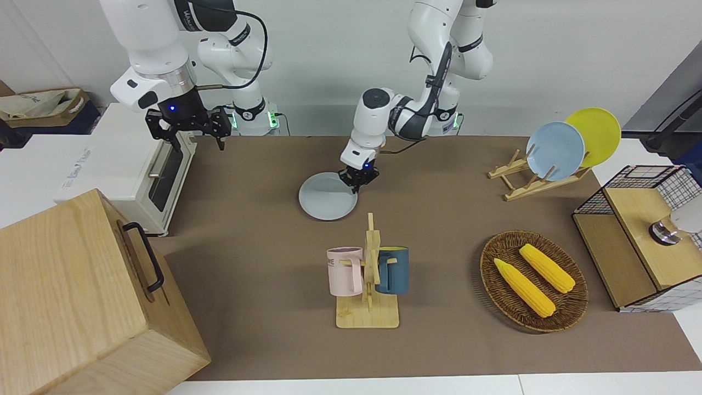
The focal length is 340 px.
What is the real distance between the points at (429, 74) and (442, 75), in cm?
3.3
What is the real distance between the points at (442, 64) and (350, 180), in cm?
42.2
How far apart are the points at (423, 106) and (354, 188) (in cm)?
34.1
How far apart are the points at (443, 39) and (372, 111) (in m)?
0.25
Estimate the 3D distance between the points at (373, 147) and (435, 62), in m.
0.26
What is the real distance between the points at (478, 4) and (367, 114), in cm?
42.4
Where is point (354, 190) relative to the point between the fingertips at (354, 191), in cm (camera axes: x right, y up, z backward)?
0.2, 0.5, 2.5
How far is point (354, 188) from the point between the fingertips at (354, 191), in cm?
2.8
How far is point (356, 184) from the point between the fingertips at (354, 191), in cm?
4.9
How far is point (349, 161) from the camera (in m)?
0.89
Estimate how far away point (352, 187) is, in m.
1.07
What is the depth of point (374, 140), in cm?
88.6
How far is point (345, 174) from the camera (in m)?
1.01
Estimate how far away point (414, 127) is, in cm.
86.7
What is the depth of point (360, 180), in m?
1.04
